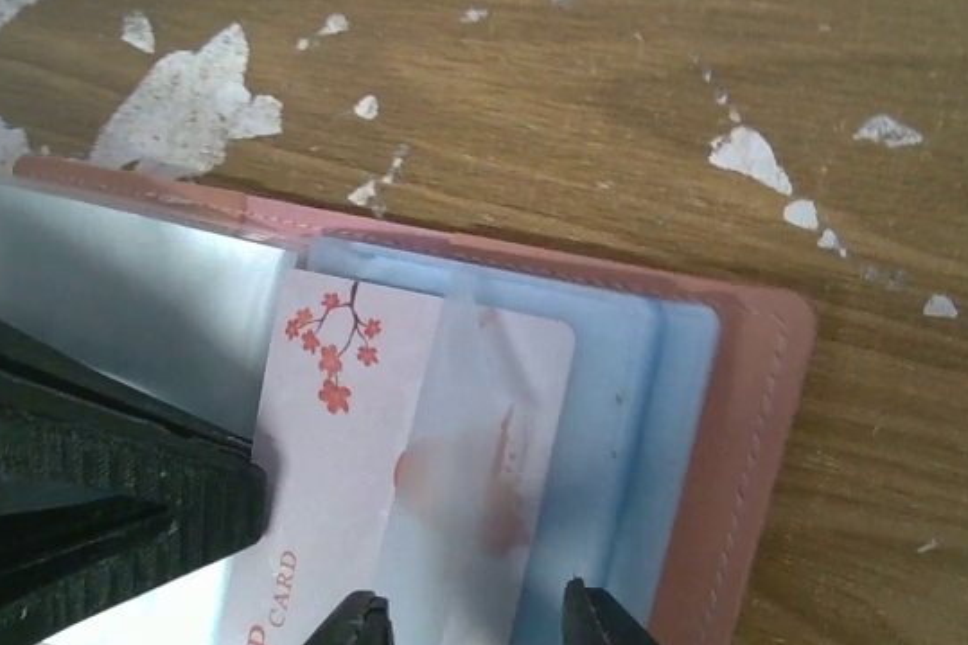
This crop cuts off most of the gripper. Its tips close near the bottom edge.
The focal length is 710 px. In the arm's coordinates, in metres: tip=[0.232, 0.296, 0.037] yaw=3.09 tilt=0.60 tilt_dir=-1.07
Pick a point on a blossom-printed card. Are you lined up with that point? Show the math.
Blossom-printed card: pixel (347, 450)
Where the gripper would land if it went straight down: (511, 602)
Error right in the picture ≈ -0.028 m
Error up in the picture ≈ 0.024 m
Picture right, in the arm's axes = (cos(yaw), sin(yaw)) = (cos(3.09), sin(3.09)) = (-0.999, 0.052)
Picture up, in the arm's axes = (-sin(yaw), cos(yaw)) = (-0.052, -0.999)
Move = error right × picture right + error up × picture up = -0.028 × (-0.999, 0.052) + 0.024 × (-0.052, -0.999) = (0.027, -0.025) m
Goal = tip + move = (0.232, 0.296) + (0.027, -0.025) = (0.259, 0.271) m
Distance to move = √(0.027² + (-0.025)²) = 0.037 m
Lined up (within 0.02 m)? 0.037 ≥ 0.02, so no
